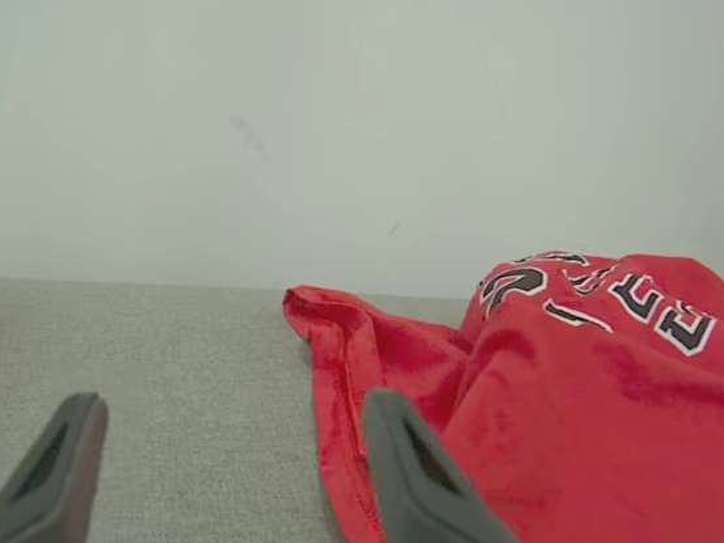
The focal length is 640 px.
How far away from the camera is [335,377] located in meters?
0.341

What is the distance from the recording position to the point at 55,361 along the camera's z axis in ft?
1.032

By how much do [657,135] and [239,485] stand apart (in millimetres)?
636

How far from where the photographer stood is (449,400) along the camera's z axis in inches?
12.43

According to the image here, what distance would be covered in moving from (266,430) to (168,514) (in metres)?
0.072

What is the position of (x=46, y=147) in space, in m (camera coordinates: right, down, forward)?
(-0.288, -0.117, 0.563)

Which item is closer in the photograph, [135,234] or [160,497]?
[160,497]

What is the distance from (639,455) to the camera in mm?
290

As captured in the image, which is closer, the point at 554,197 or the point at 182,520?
the point at 182,520

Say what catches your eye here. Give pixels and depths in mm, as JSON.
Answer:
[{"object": "jersey", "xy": [600, 437], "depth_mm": 292}]

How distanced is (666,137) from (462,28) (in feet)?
0.838

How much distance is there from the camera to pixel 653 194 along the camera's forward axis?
769 mm

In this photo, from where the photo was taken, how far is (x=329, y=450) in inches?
11.19

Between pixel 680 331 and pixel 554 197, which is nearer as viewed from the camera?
pixel 680 331

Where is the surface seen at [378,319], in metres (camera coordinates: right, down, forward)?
(0.008, 0.028, 0.371)

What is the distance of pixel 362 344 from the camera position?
0.352 metres

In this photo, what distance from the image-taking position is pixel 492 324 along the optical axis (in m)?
0.311

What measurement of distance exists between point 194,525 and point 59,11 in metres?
0.478
